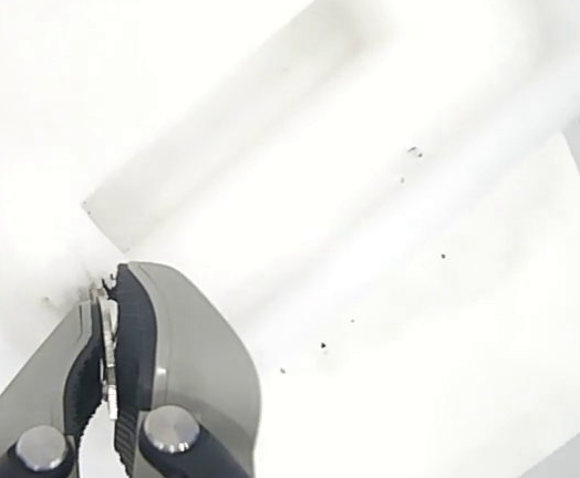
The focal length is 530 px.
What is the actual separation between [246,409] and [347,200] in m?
0.138

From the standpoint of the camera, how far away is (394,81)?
221mm

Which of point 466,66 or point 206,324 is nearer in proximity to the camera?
point 206,324

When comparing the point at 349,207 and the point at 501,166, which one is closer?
the point at 349,207

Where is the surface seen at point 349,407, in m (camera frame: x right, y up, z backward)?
(0.027, -0.079, -0.255)

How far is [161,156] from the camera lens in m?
0.196

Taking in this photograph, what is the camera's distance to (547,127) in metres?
0.248

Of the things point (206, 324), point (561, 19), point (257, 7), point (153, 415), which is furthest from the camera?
point (561, 19)

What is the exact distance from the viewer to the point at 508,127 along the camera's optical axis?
241 mm

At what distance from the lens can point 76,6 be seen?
16.9 centimetres

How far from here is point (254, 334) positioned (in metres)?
0.220

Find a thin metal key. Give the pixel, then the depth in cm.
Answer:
(109,364), 10.9 cm

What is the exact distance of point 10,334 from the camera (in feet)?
0.602

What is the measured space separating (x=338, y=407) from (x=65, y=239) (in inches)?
5.81

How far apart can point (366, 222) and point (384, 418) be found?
0.327ft

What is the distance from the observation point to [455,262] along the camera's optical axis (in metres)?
0.255

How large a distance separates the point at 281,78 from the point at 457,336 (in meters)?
0.143

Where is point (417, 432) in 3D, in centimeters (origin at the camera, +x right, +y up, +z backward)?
(6.1, -9.5, -27.4)
